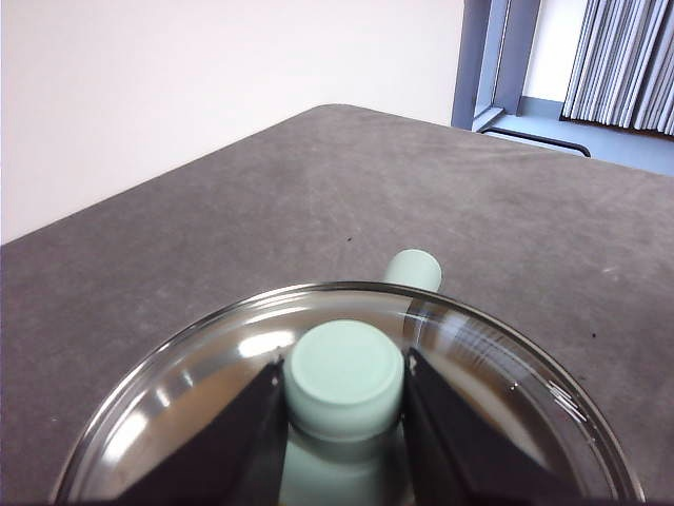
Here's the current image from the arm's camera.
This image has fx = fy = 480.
I want the one farther from the camera, pixel [218, 174] or pixel [62, 310]. Answer in a sentence.
Answer:
My answer is pixel [218, 174].
Say whether pixel [563, 322] is located less than 200 mm from the camera that shot this. Return a boolean.
Answer:
False
When you look at this picture and think about how far things are from the camera, which would you say is nearer, pixel [428, 61] or pixel [523, 423]? Answer in a sentence.
Answer:
Pixel [523, 423] sits closer.
I'm trying to tell which is farther from the camera, pixel [299, 217] or pixel [239, 163]. Tell me briefly.
Answer:
pixel [239, 163]
how far pixel [218, 174] from pixel [62, 310]
Tell me briefly.
Answer:
Approximately 276 mm.
Estimate, in the real 3D scene, the distance from pixel [239, 163] to pixel [428, 61]. Tell me briefly.
Answer:
Looks like 683 mm.
